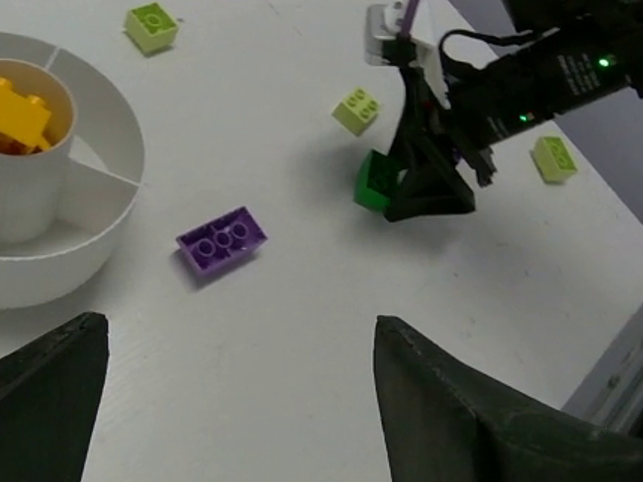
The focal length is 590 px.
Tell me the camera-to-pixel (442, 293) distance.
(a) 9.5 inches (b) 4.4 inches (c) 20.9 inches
(c)
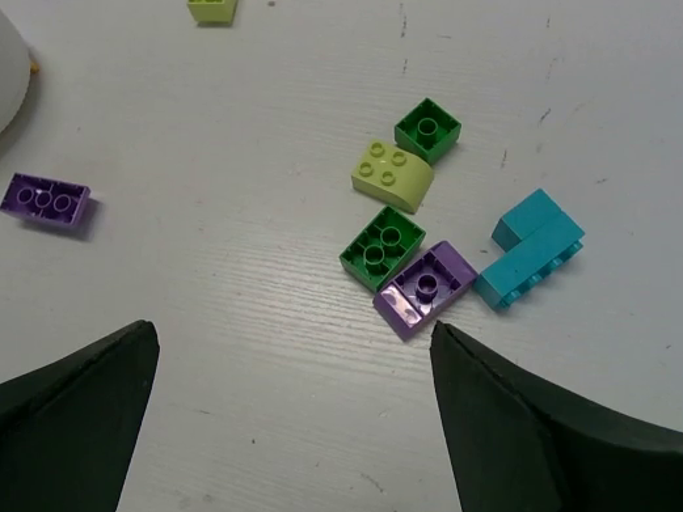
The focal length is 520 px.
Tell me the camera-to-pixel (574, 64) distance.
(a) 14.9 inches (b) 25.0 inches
(a)
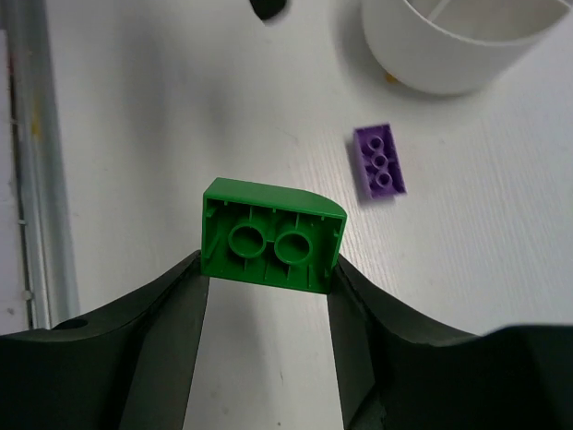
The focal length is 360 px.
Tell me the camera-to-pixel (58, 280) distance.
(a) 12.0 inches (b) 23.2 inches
(a)
